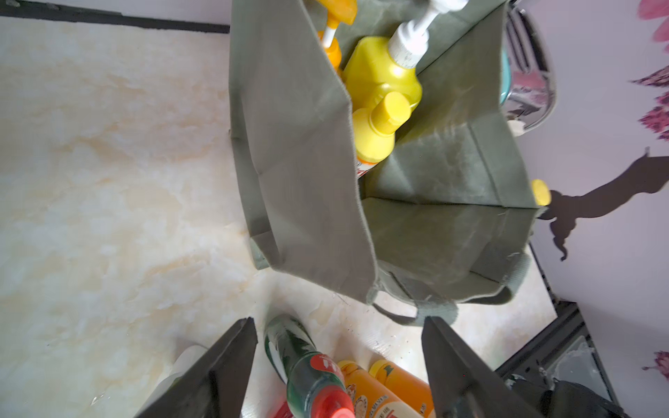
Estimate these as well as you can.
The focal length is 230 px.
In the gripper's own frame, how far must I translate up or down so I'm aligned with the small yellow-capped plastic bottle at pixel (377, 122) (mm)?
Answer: Up: 53mm.
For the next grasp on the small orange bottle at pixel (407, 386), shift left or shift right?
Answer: Right.
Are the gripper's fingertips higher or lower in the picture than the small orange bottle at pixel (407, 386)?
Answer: Higher.
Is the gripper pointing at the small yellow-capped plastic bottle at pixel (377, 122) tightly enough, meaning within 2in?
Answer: No.
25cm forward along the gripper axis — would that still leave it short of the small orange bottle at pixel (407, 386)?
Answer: No.
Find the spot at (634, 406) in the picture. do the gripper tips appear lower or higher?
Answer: Higher.
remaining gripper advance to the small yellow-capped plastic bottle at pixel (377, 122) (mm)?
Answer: 150mm.
